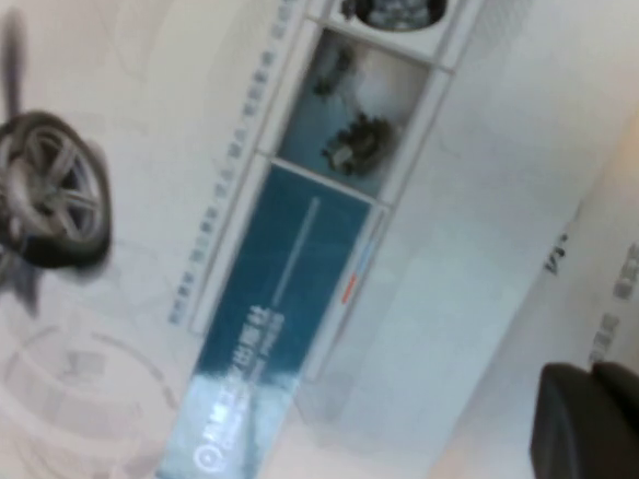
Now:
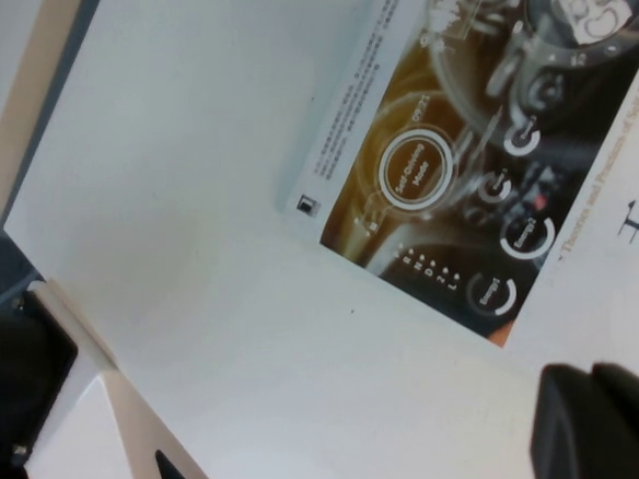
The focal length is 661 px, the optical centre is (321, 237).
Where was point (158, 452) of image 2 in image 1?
out of view
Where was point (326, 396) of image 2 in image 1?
out of view
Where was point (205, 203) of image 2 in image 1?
out of view
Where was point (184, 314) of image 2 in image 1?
out of view
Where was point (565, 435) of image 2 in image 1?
on the gripper
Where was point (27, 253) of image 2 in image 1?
out of view
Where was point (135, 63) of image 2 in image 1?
out of view
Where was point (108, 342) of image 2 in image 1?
out of view
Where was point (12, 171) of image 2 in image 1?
out of view
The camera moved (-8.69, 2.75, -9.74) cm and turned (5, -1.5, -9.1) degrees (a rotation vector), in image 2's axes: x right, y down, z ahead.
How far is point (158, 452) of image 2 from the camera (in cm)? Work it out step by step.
Same point in image 1: out of view, so can't triangulate
Depth ≈ 44.7 cm
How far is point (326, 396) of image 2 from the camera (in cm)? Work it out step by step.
Same point in image 1: out of view, so can't triangulate
Depth ≈ 33.0 cm
